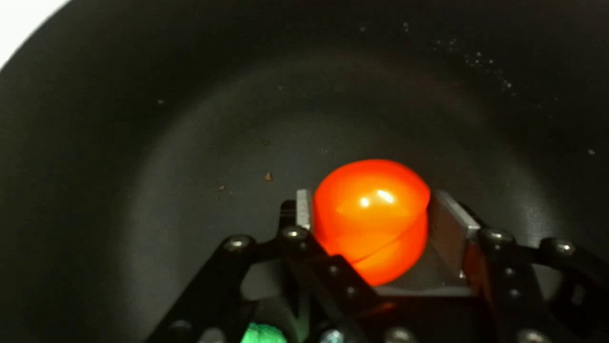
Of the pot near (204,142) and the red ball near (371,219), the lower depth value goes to the red ball.
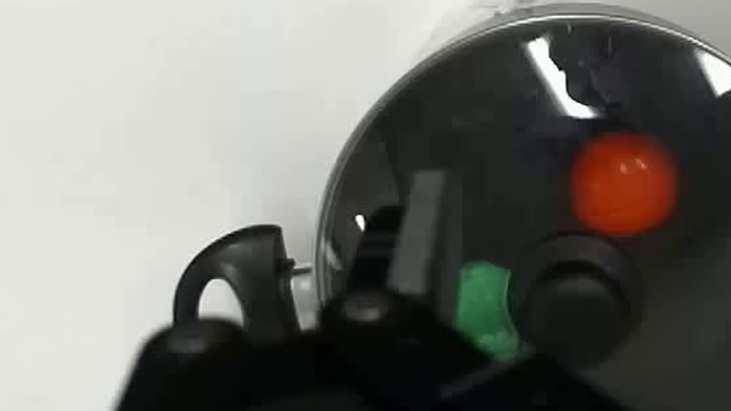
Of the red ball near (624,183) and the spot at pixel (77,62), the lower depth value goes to the red ball near (624,183).
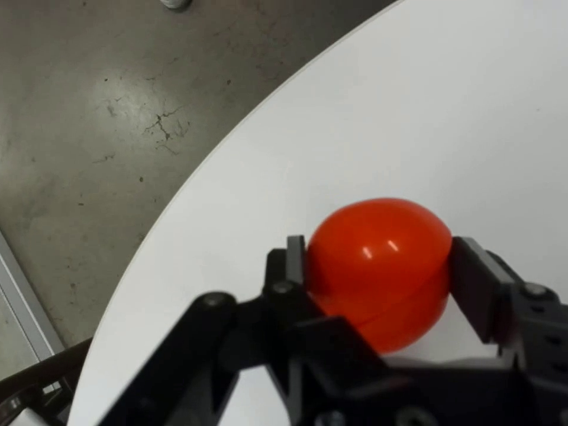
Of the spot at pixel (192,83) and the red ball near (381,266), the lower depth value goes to the red ball near (381,266).
